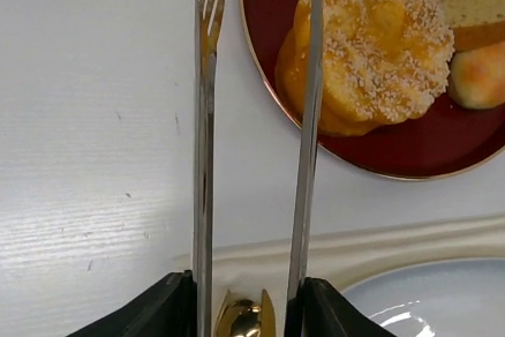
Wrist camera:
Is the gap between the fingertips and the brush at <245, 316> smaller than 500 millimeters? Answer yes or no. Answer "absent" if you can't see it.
absent
